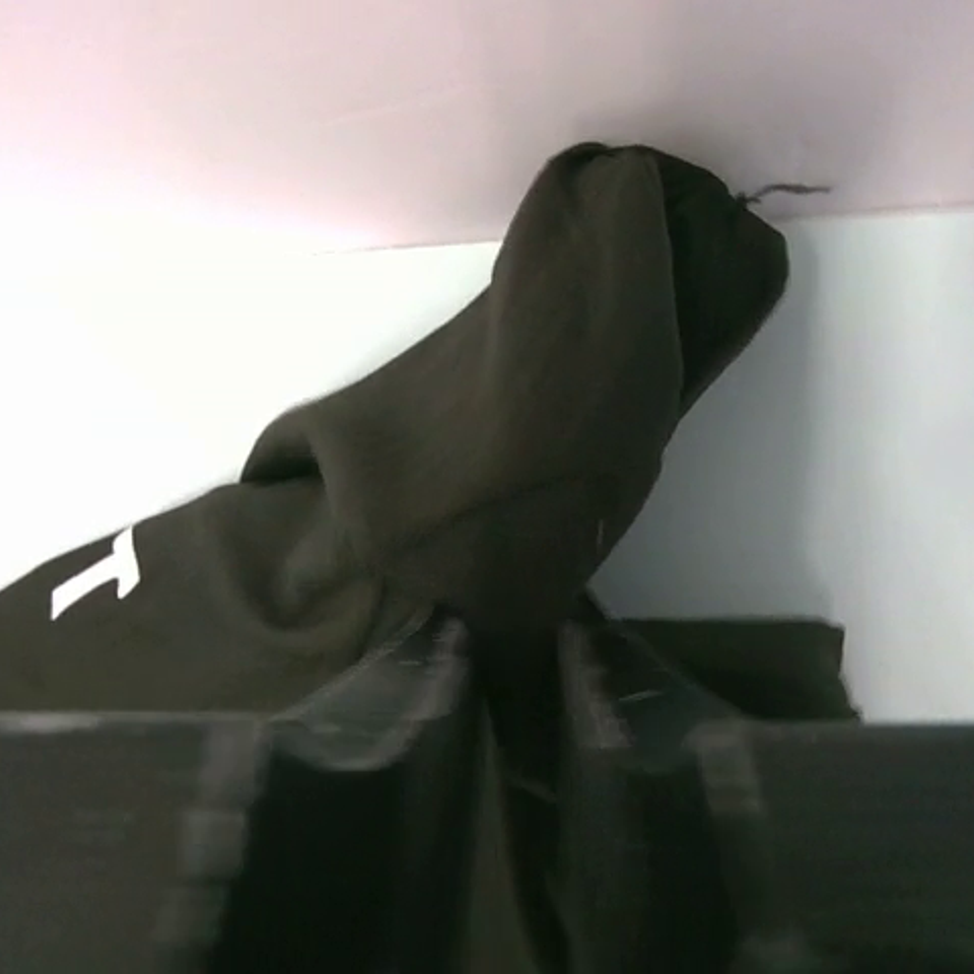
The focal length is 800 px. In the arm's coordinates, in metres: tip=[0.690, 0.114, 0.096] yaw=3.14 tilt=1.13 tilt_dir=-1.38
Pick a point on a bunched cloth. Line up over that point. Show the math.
Bunched cloth: pixel (494, 467)
Where the gripper would land: (516, 581)
Offset right in the image: about 0.002 m
Offset up in the image: about 0.018 m
Image right, in the arm's axes = (cos(yaw), sin(yaw)) = (cos(3.14), sin(3.14)) = (-1.000, 0.002)
Image up, in the arm's axes = (-sin(yaw), cos(yaw)) = (-0.002, -1.000)
Move = offset right * image right + offset up * image up = 0.002 * (-1.000, 0.002) + 0.018 * (-0.002, -1.000) = (-0.002, -0.018) m
Target = tip + move = (0.690, 0.114) + (-0.002, -0.018) = (0.688, 0.096) m
Length of the move = sqrt((-0.002)^2 + (-0.018)^2) = 0.018 m
Lined up before the move (within 0.02 m)? 0.018 < 0.02, so yes
